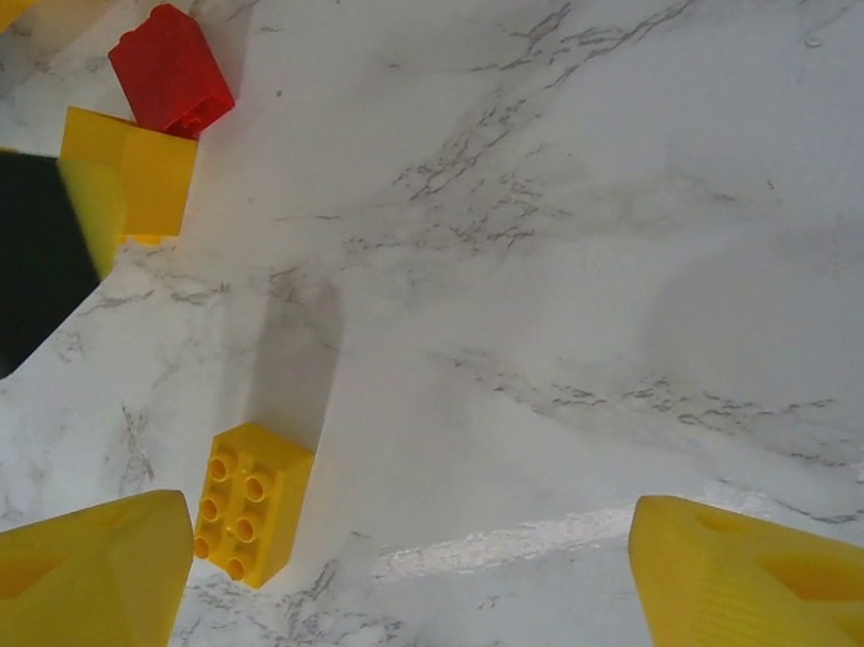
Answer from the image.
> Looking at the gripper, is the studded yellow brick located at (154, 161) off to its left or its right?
left
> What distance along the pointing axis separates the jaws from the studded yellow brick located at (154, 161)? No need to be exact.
around 13 cm
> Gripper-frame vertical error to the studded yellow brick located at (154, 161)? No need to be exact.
3 cm up
